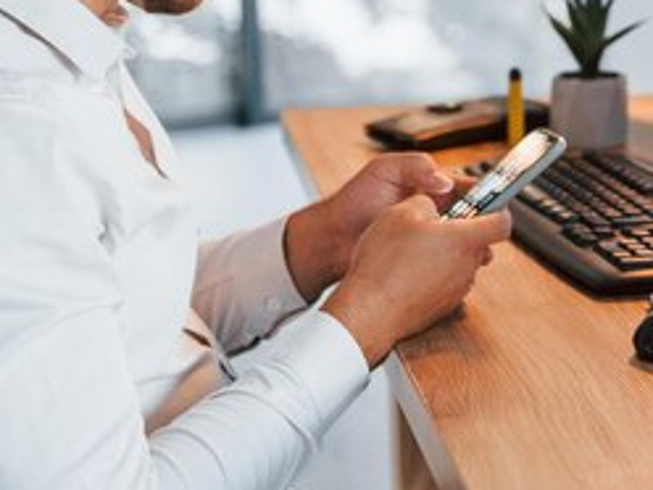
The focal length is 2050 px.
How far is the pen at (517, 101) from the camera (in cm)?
221.9
